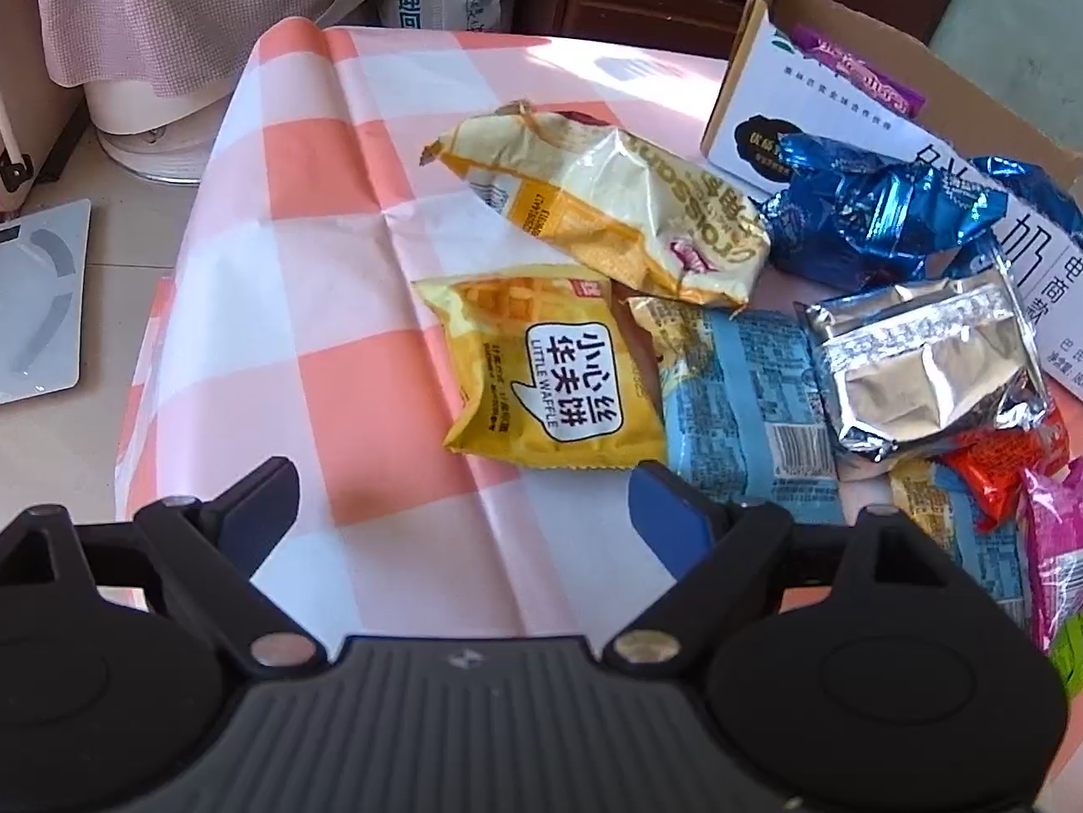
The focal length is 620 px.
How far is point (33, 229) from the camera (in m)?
0.580
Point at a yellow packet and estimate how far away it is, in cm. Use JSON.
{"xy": [636, 212], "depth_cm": 18.3}
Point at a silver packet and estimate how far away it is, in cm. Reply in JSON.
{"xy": [921, 369], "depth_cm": 15.6}
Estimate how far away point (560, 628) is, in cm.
14.7
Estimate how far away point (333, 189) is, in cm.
22.4
